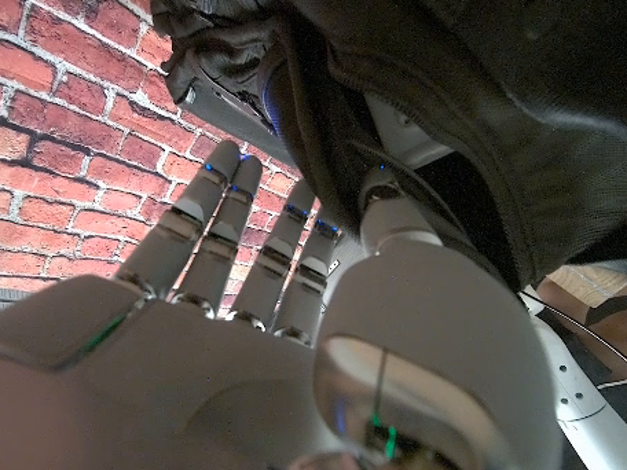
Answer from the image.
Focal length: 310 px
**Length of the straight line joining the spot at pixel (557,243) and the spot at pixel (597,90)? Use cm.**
I get 12.3 centimetres.

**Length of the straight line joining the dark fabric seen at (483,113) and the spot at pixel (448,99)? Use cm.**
I get 1.7 centimetres.

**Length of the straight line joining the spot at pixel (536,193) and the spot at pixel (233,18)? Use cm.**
I get 20.7 centimetres.

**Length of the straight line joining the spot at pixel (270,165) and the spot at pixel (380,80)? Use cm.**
I get 85.2 centimetres.

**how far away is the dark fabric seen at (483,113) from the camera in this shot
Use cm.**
12.1 centimetres from the camera.

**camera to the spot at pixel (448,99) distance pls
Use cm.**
About 11.3 centimetres from the camera.

